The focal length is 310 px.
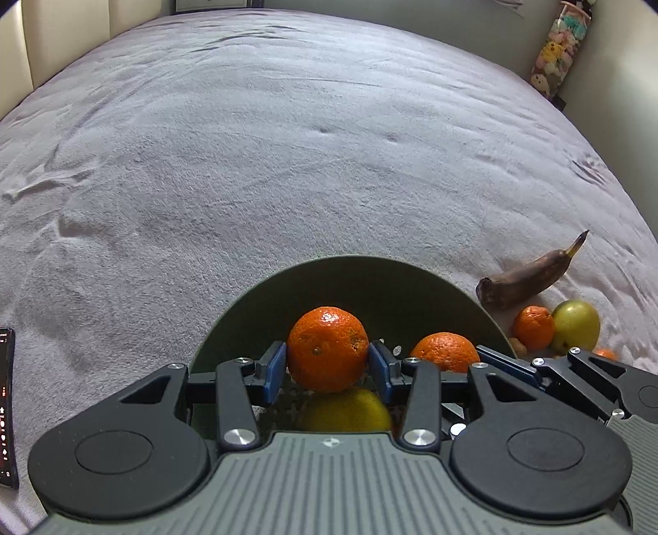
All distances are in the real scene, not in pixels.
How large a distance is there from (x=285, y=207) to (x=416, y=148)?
23.8cm

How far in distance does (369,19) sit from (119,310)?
2202 mm

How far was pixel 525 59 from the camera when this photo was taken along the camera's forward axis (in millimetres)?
1562

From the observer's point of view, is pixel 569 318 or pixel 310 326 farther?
pixel 569 318

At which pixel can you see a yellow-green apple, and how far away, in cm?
[576, 323], 23.0 cm

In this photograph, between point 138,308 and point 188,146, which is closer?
point 138,308

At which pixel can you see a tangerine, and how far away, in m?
[327,354], 0.136 m

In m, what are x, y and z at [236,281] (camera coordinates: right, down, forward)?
(-0.079, 0.006, 0.250)

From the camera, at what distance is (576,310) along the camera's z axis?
0.24m

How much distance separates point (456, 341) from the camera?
15.4 centimetres

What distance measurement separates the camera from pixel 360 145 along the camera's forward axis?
0.40 m

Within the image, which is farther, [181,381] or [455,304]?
[455,304]

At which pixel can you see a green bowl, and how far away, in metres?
(370, 280), 0.195 metres

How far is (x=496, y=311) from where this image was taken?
0.28m

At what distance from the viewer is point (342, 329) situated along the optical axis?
0.459ft

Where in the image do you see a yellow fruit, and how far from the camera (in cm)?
(346,412), 14.2 cm

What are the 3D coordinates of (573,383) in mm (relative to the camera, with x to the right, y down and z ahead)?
(125, 56, 114)

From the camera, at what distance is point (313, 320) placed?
5.64 inches

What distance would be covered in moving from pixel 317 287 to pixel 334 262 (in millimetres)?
18

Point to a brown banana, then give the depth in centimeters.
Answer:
[522, 284], 26.6 centimeters

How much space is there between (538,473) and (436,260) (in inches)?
10.72

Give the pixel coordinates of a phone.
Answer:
(6, 408)

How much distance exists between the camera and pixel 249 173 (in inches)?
12.91
